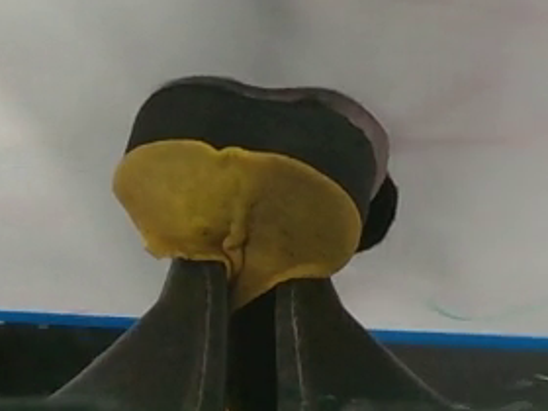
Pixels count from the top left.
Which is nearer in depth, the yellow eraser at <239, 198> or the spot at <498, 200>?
yellow eraser at <239, 198>

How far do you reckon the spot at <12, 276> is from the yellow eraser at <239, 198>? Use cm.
13.4

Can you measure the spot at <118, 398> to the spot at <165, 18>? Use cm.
11.9

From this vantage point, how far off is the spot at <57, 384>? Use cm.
24.2

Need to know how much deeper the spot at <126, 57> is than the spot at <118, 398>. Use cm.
11.0

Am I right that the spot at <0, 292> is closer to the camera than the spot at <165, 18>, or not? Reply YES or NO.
NO.

